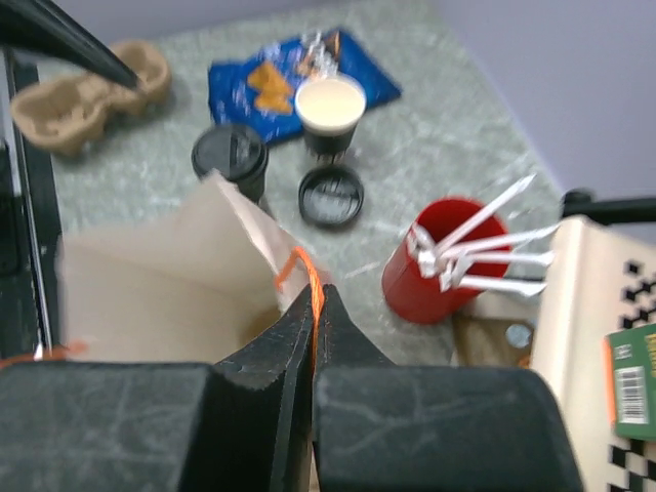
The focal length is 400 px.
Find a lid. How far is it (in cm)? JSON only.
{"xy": [331, 192], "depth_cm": 58.6}
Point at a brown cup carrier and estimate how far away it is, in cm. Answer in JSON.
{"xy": [59, 113], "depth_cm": 58.4}
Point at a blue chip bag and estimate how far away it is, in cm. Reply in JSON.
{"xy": [251, 91], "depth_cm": 62.1}
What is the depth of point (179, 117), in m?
0.626
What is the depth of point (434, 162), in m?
0.631
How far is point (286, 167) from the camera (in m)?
0.606
